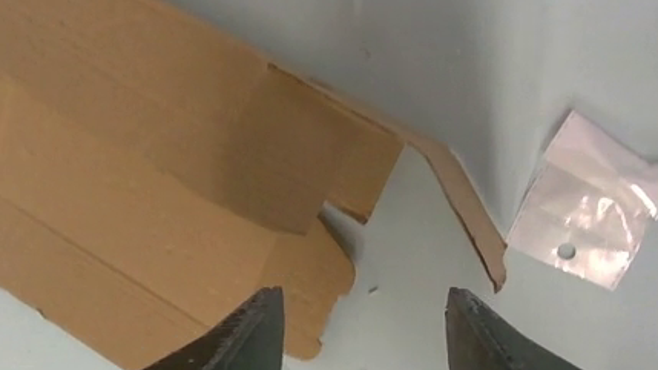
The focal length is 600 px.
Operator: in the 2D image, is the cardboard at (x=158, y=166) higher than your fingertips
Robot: Yep
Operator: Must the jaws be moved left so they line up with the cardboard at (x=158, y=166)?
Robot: Yep
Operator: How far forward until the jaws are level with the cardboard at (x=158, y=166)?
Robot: About 58 mm
